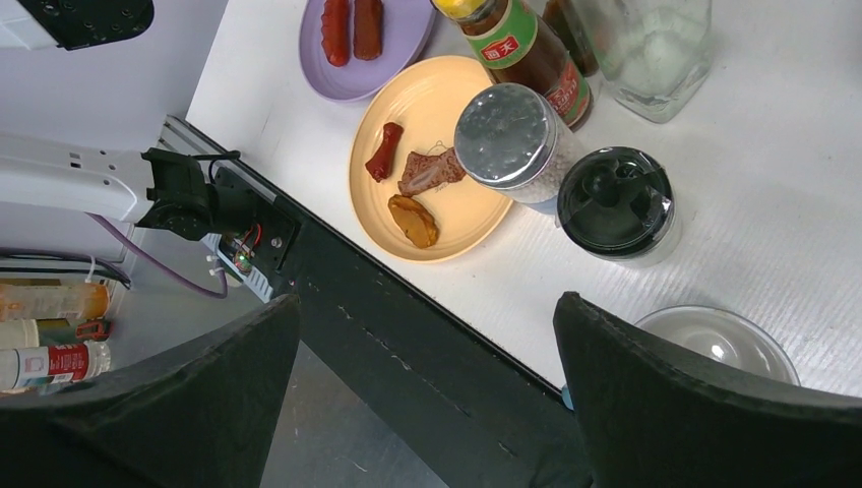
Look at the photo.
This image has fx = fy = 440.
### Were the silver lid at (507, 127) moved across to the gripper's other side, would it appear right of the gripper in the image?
no

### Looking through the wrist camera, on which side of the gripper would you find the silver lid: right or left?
right

